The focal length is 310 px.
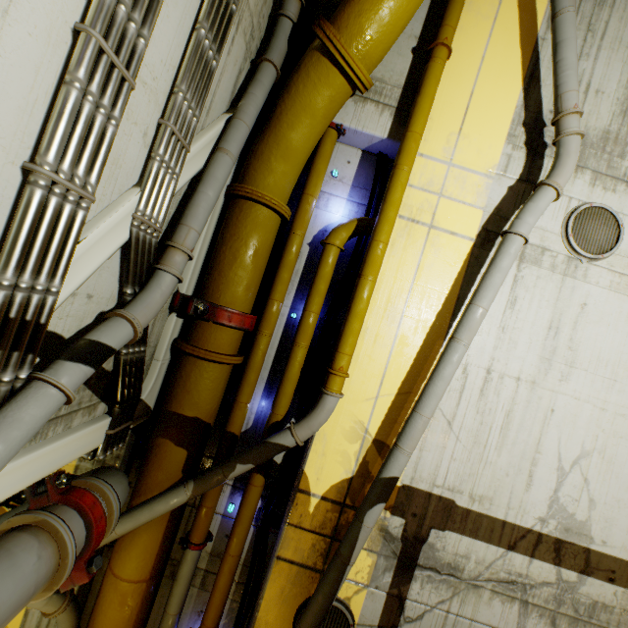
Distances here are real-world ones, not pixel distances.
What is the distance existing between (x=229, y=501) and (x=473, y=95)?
6958mm

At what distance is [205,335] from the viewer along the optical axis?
410 cm

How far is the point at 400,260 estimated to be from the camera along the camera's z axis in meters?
4.42

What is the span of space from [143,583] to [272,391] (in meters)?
2.89

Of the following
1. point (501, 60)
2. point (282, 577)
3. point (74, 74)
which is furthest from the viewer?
point (501, 60)

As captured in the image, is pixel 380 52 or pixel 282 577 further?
pixel 282 577

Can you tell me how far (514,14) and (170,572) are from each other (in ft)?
31.6

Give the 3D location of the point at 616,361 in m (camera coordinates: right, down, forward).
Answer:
(4.23, 0.66, 4.38)

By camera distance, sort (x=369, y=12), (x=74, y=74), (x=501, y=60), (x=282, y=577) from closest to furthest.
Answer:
(x=74, y=74)
(x=369, y=12)
(x=282, y=577)
(x=501, y=60)

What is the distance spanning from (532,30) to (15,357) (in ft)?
23.4

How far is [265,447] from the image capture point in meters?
3.93

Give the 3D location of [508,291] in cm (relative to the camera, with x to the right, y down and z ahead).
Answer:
(274, -31, 441)

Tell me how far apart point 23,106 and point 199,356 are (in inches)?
112

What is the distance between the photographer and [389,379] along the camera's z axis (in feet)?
14.3

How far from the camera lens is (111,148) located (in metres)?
2.15

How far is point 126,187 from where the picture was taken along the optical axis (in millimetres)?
2617

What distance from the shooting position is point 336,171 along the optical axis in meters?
4.80

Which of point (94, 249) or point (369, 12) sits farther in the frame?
point (369, 12)

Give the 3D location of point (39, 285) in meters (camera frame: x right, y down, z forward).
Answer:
(-1.71, -0.18, 1.96)

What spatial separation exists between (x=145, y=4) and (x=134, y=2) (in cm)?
7

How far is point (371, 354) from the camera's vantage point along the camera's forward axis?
4.37 m

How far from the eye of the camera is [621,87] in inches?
178
